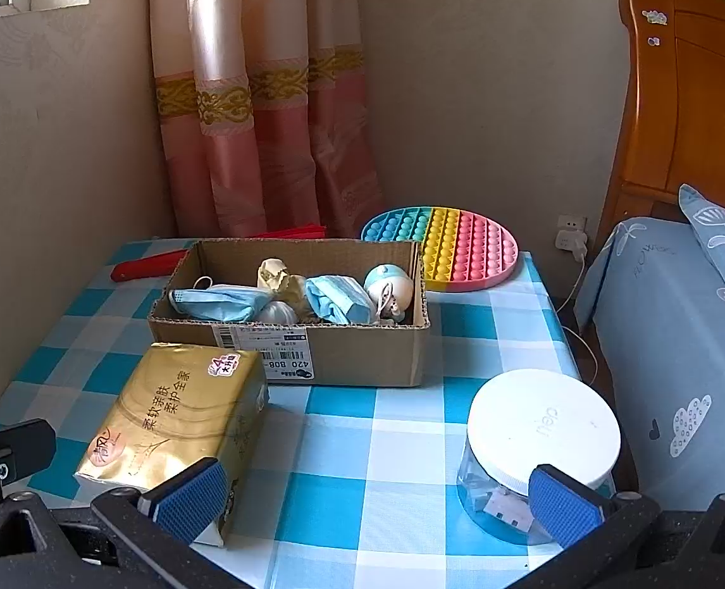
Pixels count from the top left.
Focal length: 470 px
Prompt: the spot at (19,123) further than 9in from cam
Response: yep

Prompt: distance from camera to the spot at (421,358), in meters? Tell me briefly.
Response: The spot at (421,358) is at a depth of 0.358m.

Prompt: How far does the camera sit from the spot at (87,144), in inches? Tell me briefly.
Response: The z-distance from the camera to the spot at (87,144) is 19.8in.

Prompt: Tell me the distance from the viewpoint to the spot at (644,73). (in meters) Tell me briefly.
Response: In camera coordinates, the spot at (644,73) has a depth of 0.835m.

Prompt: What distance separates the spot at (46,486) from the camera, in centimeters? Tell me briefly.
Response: From where the picture was taken, the spot at (46,486) is about 28.7cm away.

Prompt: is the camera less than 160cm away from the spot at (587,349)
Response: yep

